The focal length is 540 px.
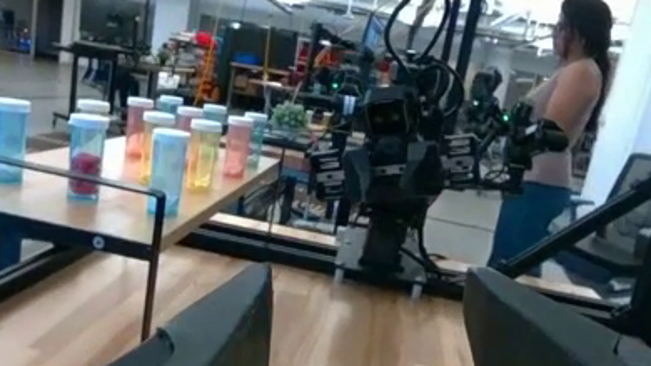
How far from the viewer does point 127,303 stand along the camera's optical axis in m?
0.550

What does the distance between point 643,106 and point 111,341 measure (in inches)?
171.95

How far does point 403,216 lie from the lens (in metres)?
0.718

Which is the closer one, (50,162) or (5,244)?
(50,162)

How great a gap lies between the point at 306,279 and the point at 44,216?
0.403 m

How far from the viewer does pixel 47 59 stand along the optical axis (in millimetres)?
4565

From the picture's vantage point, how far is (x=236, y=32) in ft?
13.460

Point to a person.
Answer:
(583, 86)

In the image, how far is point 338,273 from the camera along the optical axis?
71.6 centimetres

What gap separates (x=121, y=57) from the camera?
4.301 m

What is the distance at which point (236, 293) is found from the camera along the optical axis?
89 millimetres

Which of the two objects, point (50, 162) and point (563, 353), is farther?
point (50, 162)

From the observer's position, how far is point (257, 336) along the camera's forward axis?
0.087 m

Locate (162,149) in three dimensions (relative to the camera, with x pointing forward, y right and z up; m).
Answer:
(0.384, -0.115, 0.023)

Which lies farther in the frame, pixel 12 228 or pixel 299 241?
pixel 299 241

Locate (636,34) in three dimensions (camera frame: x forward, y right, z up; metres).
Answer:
(3.959, 2.286, 1.090)

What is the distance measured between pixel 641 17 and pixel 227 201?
4.370m

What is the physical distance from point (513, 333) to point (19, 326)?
500 mm
